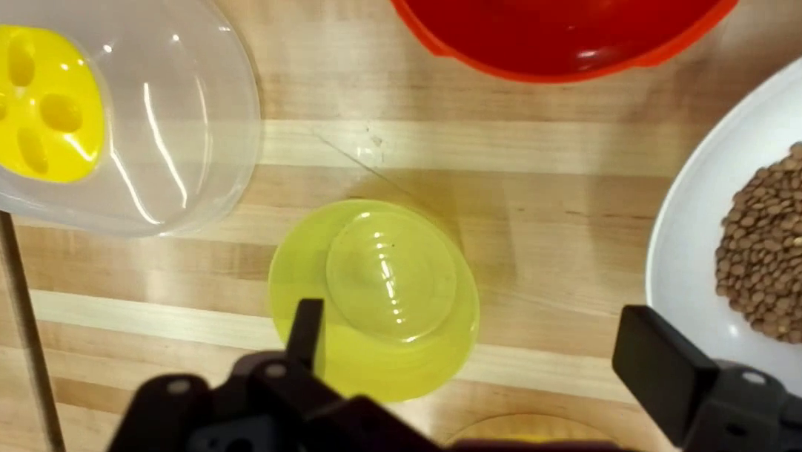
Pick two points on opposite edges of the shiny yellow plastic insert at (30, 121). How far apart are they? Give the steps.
Actual size ≈ 8.6 cm
Opposite edges: (30, 27), (30, 177)
Apparent size = 177 - 27 = 150 px
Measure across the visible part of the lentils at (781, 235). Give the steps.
Actual size ≈ 8.6 cm
Opposite edges: (781, 158), (781, 341)
Apparent size = 341 - 158 = 183 px
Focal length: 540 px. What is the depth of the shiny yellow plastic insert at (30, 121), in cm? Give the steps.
Distance = focal length · actual size / apparent size = 540 · 8.6 / 150 = 31.0 cm
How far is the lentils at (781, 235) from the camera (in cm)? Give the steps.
Distance = focal length · actual size / apparent size = 540 · 8.6 / 183 = 25.4 cm
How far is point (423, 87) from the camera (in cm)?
29.3
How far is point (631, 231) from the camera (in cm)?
28.5
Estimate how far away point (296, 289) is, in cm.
33.3
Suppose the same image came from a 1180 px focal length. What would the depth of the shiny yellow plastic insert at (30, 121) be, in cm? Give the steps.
Distance = focal length · actual size / apparent size = 1180 · 8.6 / 150 = 67.7 cm
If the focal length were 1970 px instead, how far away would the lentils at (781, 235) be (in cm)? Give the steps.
Distance = focal length · actual size / apparent size = 1970 · 8.6 / 183 = 92.6 cm
